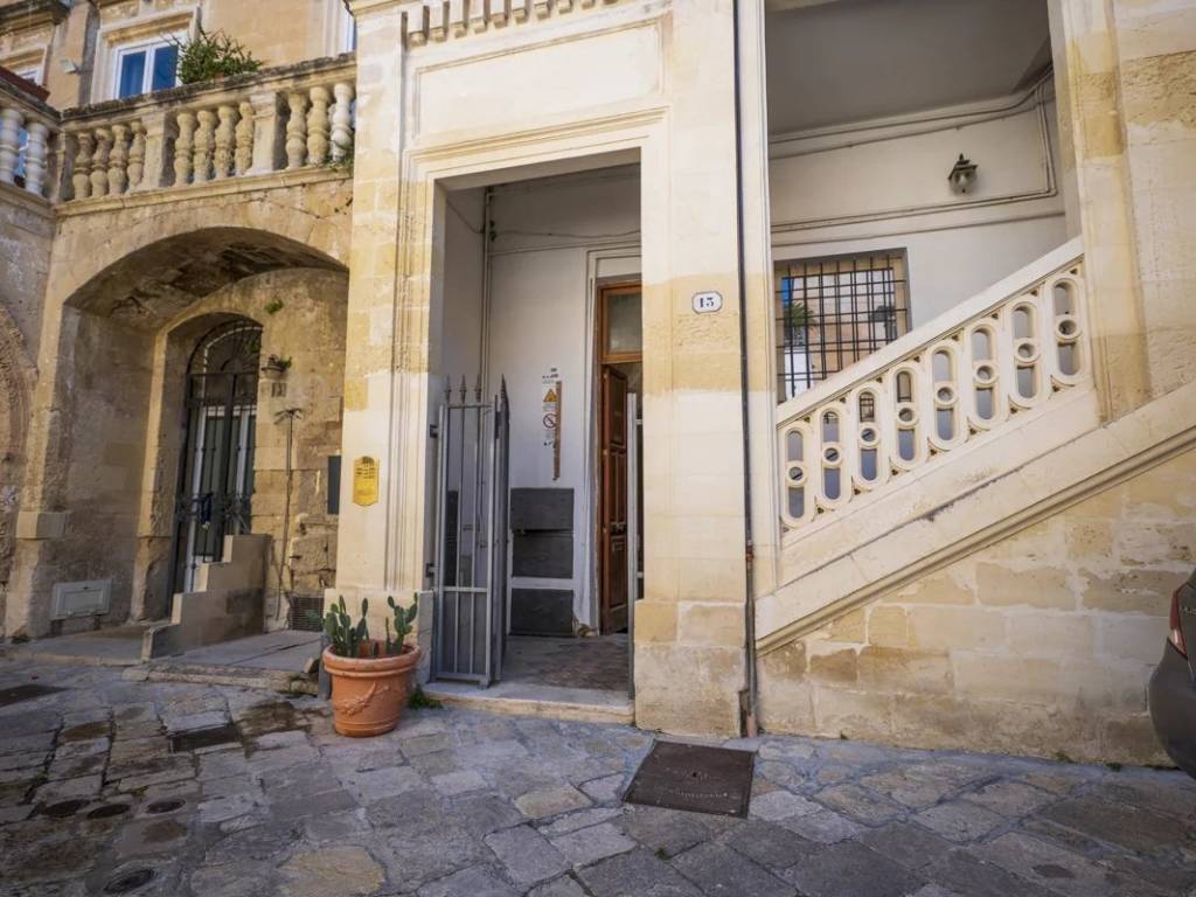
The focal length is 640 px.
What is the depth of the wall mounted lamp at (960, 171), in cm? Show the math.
Endpoints: (962, 153), (962, 194)
Actual size ≈ 36.2 cm
Size in pixels = 194 − 153 = 41 px
Depth = focal length × actual size ÷ size in pixels = 640 × 36.2 ÷ 41 = 565.1 cm
